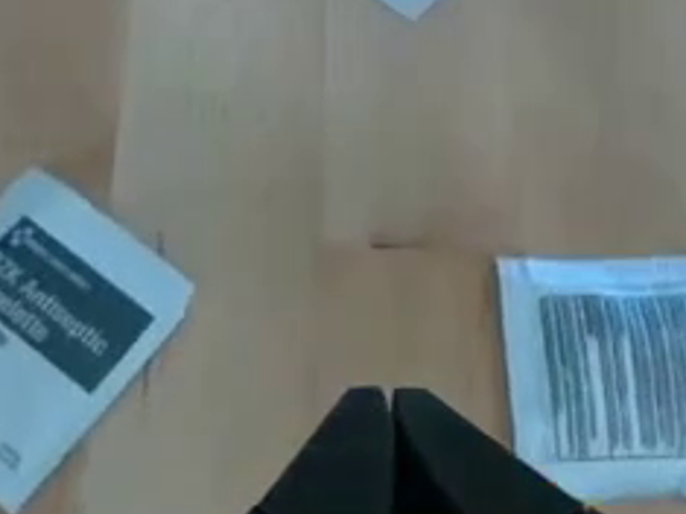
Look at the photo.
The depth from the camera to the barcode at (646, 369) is 19.5 cm.
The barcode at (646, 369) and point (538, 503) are 12.8 cm apart.
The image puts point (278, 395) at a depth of 18.9 cm.
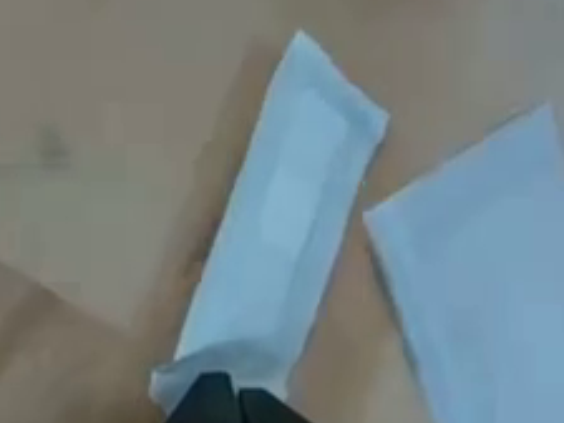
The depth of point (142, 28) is 12.3 cm.
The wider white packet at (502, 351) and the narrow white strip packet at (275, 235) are 6.2 cm apart.
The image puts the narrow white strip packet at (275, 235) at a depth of 13.3 cm.
